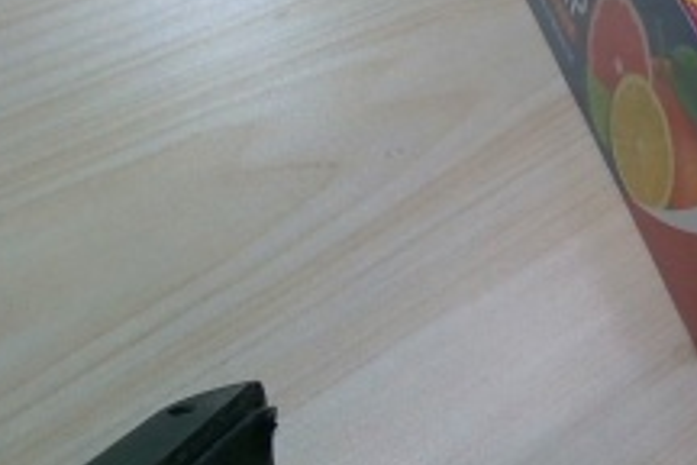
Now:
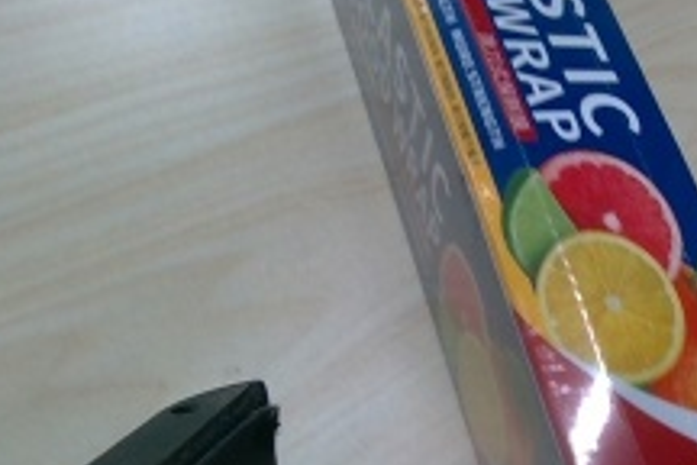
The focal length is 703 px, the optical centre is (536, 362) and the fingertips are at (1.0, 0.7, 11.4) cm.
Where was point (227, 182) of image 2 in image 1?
[374, 1]
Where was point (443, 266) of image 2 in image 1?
[592, 27]
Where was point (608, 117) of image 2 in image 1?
out of view
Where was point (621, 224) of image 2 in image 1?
out of view
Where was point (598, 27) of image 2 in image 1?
out of view
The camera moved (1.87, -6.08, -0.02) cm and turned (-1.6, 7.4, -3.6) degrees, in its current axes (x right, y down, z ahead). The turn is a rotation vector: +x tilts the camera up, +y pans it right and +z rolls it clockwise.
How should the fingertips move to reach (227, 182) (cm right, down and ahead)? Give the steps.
In image 1: (374, 1)
Lens distortion: small
With the camera's turn undone = (374, 1) rotated by (1.6, -7.4, 3.6) degrees = (297, -51)
Disparity in y = -51 − 182 = -233 px
Pixels from centre = -51 − 362 = -413 px
Depth = (focal length × move down − pixels from centre × move ahead) / disparity = (703 × (-6.08) − (-413) × (-0.02)) / (-233) = (-4274.24 − 8.26) / (-233) = -4282.5 / (-233) = 18.4 cm
Right of the camera = (x − centre x) × depth / focal length = (227 − 536) × 18.4 / 703 = -8.1 cm
Down from the camera = (y − centre y) × depth / focal length = (182 − 362) × 18.4 / 703 = -4.7 cm
Offset = (right, down, depth) − fingertips = (-8.1, -4.7, 18.4) − (1.0, 0.7, 11.4) = (-9.1, -5.4, 7.0) cm
Is that point where the fingertips would close? no
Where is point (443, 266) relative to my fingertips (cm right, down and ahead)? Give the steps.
In image 1: (592, 27)
Lens distortion: small
With the camera's turn undone = (592, 27) rotated by (1.6, -7.4, 3.6) degrees = (523, 5)
Disparity in y = 5 − 266 = -261 px
Pixels from centre = 5 − 362 = -357 px
Depth = (focal length × move down − pixels from centre × move ahead) / disparity = (703 × (-6.08) − (-357) × (-0.02)) / (-261) = (-4274.24 − 7.14) / (-261) = -4281.38 / (-261) = 16.4 cm
Right of the camera = (x − centre x) × depth / focal length = (443 − 536) × 16.4 / 703 = -2.2 cm
Down from the camera = (y − centre y) × depth / focal length = (266 − 362) × 16.4 / 703 = -2.2 cm
Offset = (right, down, depth) − fingertips = (-2.2, -2.2, 16.4) − (1.0, 0.7, 11.4) = (-3.2, -2.9, 5.0) cm
Is that point where the fingertips would close? no
